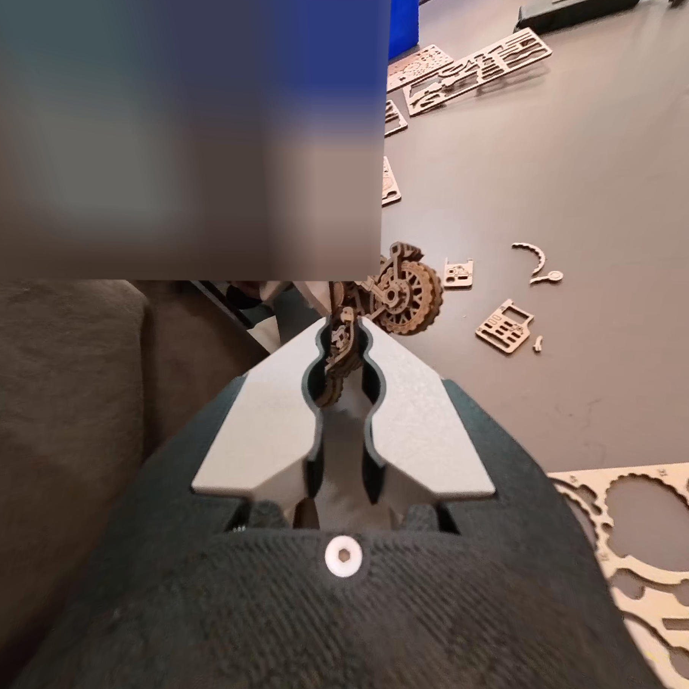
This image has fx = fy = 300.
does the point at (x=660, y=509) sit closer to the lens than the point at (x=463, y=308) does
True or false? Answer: true
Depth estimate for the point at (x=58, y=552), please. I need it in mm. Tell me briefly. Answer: I'd estimate 119 millimeters.
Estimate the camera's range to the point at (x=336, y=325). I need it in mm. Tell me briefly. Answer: Somewhere near 168 millimeters.
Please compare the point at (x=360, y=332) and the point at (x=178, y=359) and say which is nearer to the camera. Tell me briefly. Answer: That would be the point at (x=360, y=332).
